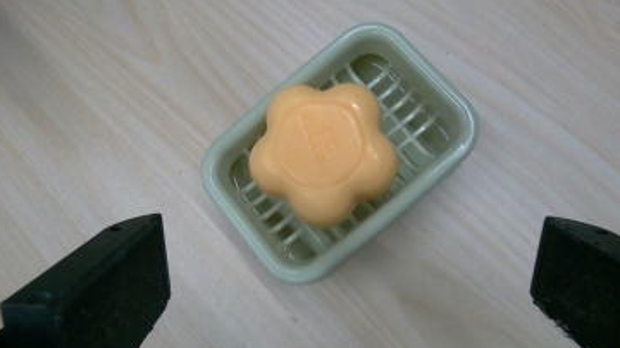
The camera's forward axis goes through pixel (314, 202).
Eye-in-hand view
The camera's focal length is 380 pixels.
Q1. Estimate the offset from the camera to the orange flower-shaped soap bar in cm, expressed along x right, y up, z backward.
A1. (0.4, 2.0, -16.1)

